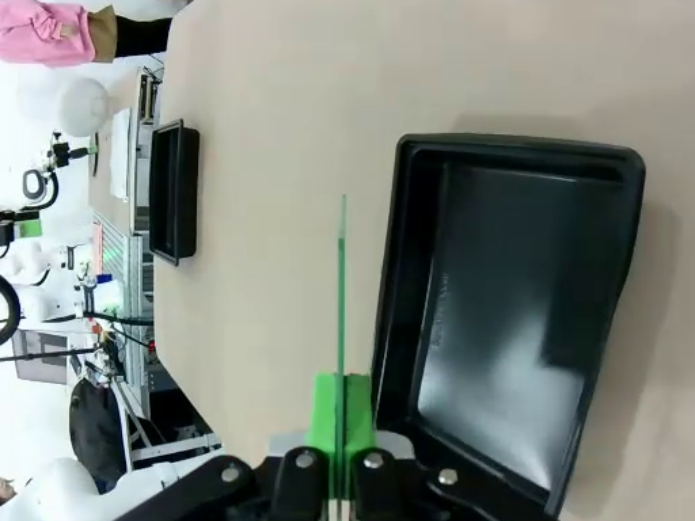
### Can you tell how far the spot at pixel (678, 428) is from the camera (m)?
0.169 m

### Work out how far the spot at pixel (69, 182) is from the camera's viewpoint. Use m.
2.790 m

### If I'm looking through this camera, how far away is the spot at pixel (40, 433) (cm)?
267.1 cm

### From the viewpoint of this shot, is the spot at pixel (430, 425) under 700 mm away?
yes

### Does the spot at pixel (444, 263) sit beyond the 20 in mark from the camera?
no

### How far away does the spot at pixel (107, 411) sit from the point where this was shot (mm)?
1678 mm

